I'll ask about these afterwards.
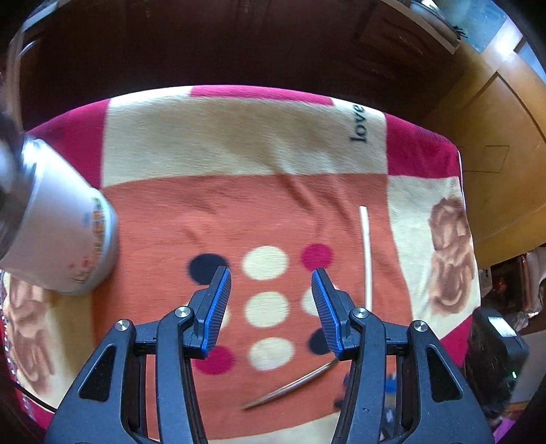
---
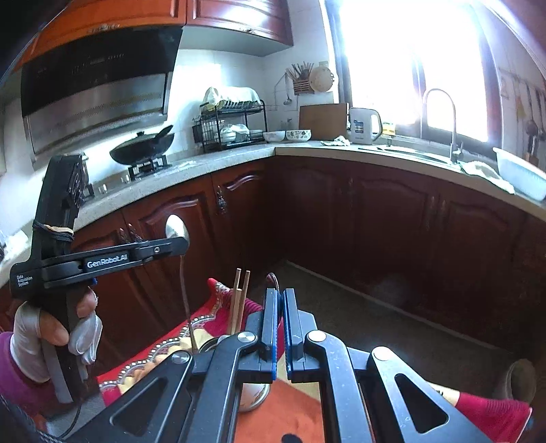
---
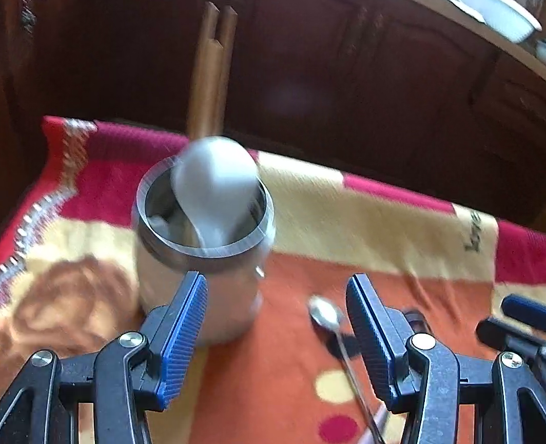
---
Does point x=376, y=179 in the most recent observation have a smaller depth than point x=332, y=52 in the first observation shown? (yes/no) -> No.
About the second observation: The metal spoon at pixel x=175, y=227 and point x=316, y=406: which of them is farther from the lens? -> Point x=316, y=406.
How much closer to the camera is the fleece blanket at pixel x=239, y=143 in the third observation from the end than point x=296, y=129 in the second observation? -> 1.264 meters.
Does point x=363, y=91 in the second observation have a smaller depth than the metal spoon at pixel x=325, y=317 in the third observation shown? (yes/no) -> No.
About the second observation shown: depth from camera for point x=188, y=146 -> About 1.202 meters.
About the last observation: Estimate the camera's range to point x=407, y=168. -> About 1.092 meters.
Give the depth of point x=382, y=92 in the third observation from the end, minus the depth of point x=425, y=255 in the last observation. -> 0.463 meters.
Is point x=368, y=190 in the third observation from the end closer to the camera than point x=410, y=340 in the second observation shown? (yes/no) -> Yes.
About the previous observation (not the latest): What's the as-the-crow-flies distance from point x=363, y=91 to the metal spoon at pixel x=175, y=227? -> About 1.540 meters.
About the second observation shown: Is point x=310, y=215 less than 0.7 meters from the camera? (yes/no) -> No.
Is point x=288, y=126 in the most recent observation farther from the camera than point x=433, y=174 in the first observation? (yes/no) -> Yes.
